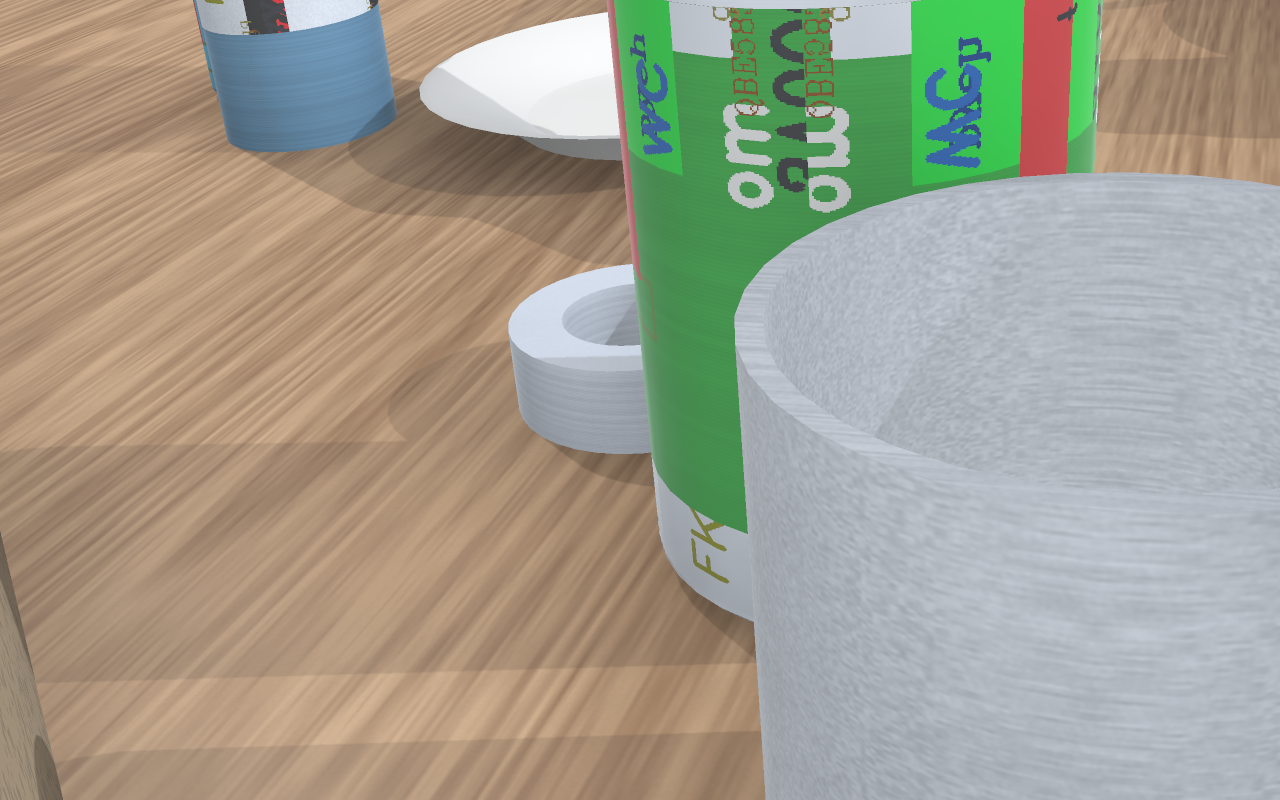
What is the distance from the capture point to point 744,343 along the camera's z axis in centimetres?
15.4

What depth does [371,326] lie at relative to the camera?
380mm

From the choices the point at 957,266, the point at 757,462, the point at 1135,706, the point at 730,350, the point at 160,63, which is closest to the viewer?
the point at 1135,706

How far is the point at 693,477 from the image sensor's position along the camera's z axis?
0.25 metres

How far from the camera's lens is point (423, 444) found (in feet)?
1.06

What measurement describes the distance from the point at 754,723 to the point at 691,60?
100 mm

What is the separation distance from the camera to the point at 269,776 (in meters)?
0.23

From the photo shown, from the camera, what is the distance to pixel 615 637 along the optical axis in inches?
10.12

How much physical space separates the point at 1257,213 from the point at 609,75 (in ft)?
1.28

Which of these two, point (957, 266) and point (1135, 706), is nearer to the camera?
point (1135, 706)

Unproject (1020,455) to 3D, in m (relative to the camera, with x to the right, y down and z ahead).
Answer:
(0.051, 0.007, 0.204)

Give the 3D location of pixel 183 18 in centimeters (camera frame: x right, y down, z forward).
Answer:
(-21.4, -17.9, 71.5)

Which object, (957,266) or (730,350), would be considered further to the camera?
(730,350)

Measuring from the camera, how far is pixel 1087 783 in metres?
0.14

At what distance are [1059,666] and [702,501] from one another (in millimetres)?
120

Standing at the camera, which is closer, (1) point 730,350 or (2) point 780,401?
(2) point 780,401

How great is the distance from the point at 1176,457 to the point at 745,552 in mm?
72

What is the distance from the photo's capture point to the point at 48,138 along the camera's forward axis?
556 millimetres

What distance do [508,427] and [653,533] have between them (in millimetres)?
56

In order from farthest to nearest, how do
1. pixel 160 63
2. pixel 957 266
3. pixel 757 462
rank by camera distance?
pixel 160 63
pixel 957 266
pixel 757 462

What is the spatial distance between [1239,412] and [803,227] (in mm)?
62

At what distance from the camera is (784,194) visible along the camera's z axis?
212 mm

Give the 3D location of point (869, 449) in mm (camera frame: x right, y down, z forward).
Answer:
(20, 4, 133)
